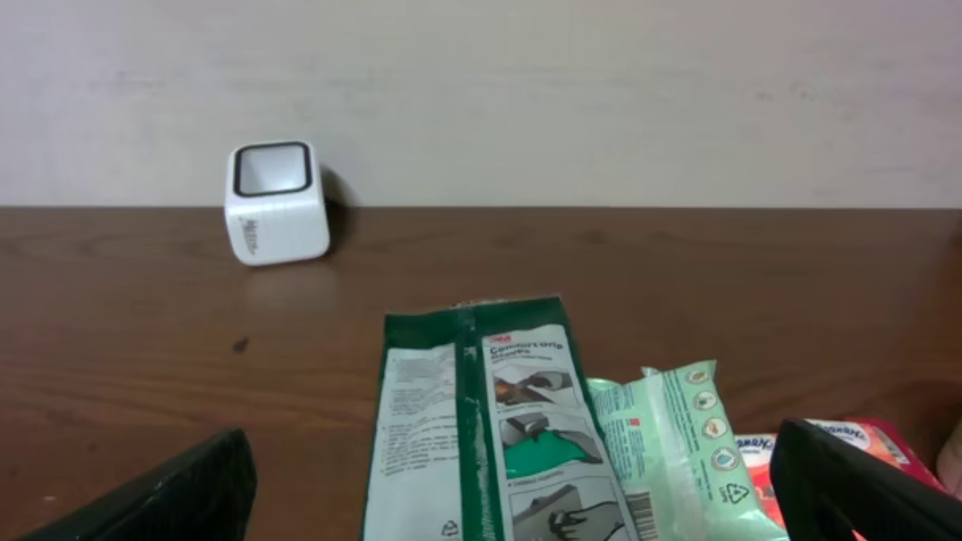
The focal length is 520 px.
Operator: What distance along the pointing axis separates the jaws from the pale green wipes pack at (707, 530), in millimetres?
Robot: Approx. 88mm.
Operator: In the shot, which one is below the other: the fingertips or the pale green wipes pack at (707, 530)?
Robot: In the shot, the pale green wipes pack at (707, 530) is below the fingertips.
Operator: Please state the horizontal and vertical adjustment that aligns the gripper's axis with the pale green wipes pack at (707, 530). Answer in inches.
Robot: It's 3.5in right and 4.8in down.
